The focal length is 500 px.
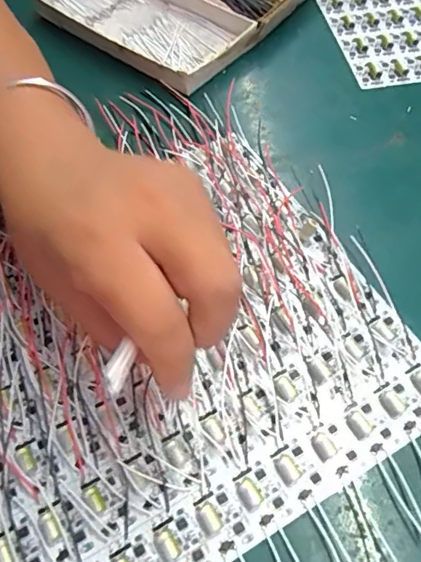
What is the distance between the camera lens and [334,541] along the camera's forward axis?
0.770ft

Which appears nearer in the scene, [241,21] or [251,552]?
[251,552]

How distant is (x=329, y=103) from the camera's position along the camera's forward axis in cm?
39.6

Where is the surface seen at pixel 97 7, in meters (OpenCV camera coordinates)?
(-0.103, -0.248, 0.458)

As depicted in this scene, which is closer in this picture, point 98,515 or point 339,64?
point 98,515

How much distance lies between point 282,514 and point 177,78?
313 millimetres

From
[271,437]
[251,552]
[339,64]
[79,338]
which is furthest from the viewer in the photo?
[339,64]

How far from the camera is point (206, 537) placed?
9.32 inches

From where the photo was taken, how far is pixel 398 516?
0.787 feet

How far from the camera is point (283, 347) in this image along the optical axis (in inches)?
11.21

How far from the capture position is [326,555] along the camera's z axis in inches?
9.15

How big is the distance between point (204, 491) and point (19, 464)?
0.093m

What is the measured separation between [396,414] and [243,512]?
9.5 centimetres

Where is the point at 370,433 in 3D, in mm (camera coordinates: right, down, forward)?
(83, 79, 259)

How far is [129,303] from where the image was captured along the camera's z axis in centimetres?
16.6

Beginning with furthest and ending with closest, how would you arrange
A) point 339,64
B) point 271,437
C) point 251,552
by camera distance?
point 339,64 → point 271,437 → point 251,552

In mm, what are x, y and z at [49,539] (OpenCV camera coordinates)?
(-76, 122, 237)

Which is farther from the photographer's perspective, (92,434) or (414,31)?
(414,31)

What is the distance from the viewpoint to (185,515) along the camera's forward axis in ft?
0.794

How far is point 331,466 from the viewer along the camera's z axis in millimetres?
253

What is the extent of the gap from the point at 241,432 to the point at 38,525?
10.8cm

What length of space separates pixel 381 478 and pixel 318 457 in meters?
0.032

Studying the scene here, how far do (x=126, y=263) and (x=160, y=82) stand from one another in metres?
0.279
